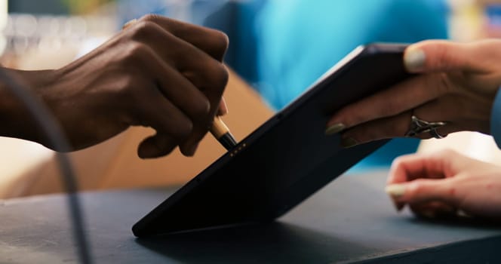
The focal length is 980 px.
Input: Tell me if the stylus pen at pixel x=217, y=122 would slide into a 20 mm opening without touching the sides. Return a boolean.
Output: true
Input: How long is the tablet computer at pixel x=281, y=152 at its longest point?
Output: 222 mm
Input: Please tell me the depth of the tablet computer at pixel x=281, y=152 as seen from the camera.
Output: 672 mm
